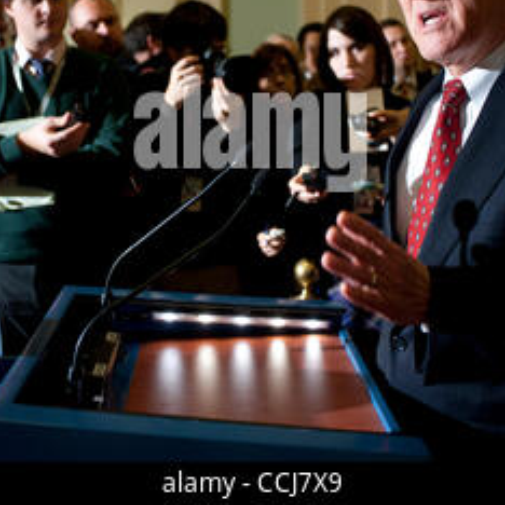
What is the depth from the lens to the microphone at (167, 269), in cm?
110.7
